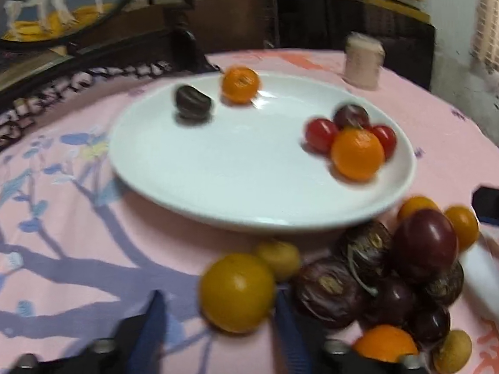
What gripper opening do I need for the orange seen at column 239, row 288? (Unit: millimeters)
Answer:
34 mm.
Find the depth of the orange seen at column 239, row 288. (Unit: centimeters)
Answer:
11 cm.
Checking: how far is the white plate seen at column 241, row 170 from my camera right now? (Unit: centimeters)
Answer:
20 cm.
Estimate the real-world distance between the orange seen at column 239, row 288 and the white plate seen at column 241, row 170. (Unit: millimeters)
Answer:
114 mm.
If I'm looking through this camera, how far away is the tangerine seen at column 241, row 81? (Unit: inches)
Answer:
10 in.
